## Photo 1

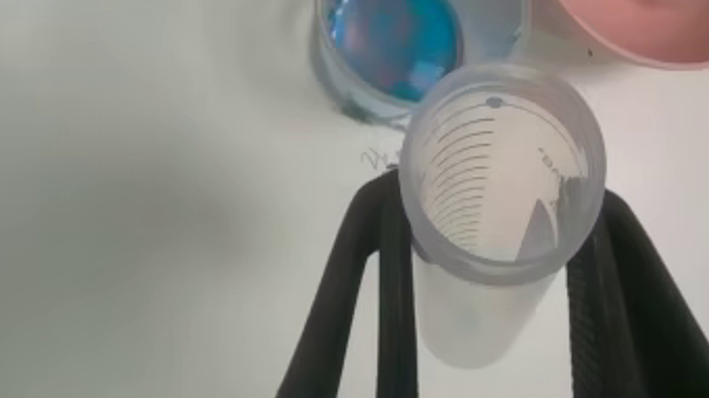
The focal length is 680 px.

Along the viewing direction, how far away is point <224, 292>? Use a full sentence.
The estimated depth of point <224, 292> from the camera is 13.9 in.

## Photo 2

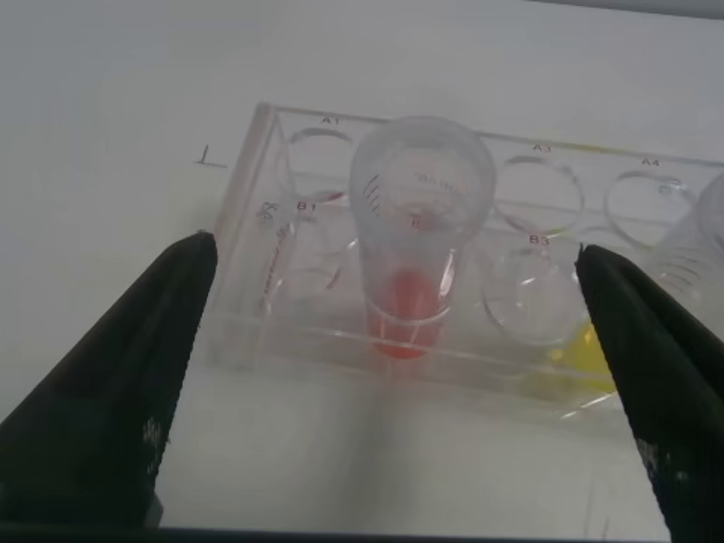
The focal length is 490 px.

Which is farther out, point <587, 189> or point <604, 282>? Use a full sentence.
Of point <587, 189> and point <604, 282>, the more remote from the camera is point <587, 189>.

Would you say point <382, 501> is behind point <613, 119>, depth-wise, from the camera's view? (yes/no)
no

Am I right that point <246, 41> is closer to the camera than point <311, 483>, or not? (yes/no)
no

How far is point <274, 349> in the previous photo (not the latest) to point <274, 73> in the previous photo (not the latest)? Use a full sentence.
Point <274, 73> in the previous photo (not the latest) lies at a distance from point <274, 349> in the previous photo (not the latest) of about 5.5 in.

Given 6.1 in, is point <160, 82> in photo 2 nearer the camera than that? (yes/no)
no

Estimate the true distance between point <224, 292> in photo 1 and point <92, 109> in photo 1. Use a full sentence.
From point <224, 292> in photo 1 to point <92, 109> in photo 1 it is 4.3 in.

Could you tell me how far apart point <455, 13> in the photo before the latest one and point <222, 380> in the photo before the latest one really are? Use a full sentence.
Between point <455, 13> in the photo before the latest one and point <222, 380> in the photo before the latest one, the distance is 8.7 in.

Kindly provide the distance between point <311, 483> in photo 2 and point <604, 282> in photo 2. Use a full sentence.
A string stretched from point <311, 483> in photo 2 to point <604, 282> in photo 2 would measure 5.2 in.

